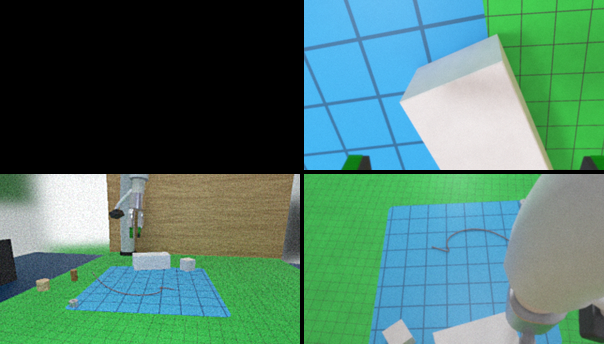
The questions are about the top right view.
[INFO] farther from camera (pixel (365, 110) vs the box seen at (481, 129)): pixel (365, 110)
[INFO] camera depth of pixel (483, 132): 17.4 cm
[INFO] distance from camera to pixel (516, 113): 16.7 cm
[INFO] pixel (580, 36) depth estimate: 20.2 cm
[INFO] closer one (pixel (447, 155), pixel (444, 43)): pixel (447, 155)
